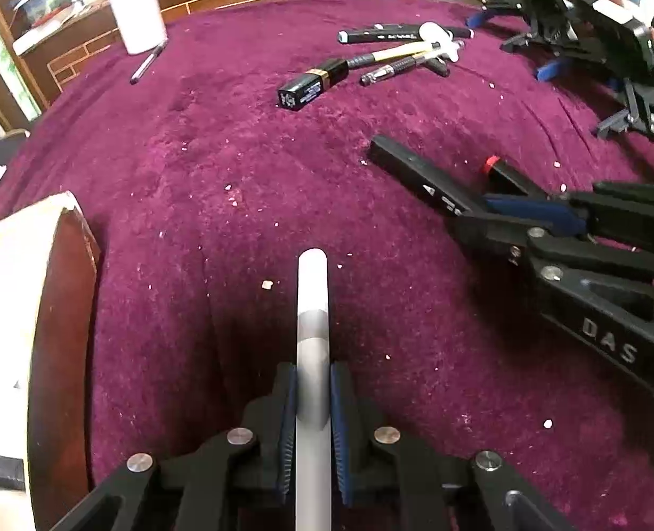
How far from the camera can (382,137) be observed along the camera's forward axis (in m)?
0.188

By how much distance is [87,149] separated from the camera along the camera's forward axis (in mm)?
224

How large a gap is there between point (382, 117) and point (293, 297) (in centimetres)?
15.2

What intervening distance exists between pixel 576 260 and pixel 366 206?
0.111m

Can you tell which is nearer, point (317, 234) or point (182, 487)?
point (182, 487)

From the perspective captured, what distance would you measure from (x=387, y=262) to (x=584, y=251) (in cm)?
9.0

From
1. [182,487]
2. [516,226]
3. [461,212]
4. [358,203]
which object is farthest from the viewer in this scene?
[358,203]

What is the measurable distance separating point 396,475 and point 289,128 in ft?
0.699

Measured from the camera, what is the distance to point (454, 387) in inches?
4.80

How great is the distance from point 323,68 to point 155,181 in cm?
15.7

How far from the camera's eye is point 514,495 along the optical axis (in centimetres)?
5.1

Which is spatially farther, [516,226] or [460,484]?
[516,226]

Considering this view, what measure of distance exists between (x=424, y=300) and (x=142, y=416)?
0.449ft

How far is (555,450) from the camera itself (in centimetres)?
10.2

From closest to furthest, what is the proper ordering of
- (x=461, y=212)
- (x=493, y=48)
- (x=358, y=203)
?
(x=461, y=212) < (x=358, y=203) < (x=493, y=48)

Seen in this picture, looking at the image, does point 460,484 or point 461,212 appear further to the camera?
point 461,212

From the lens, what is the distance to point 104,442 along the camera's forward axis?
10.6 centimetres

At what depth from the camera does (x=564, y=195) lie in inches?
4.92

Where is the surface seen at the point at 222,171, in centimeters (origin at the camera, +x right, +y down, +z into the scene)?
(-6.5, -6.0, 19.2)

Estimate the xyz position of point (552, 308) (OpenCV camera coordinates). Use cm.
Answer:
(6.9, 1.2, 8.2)

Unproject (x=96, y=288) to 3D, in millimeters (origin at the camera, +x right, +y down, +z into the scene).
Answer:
(-129, 11, 150)

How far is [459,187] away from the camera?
0.522 feet

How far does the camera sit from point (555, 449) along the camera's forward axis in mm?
103
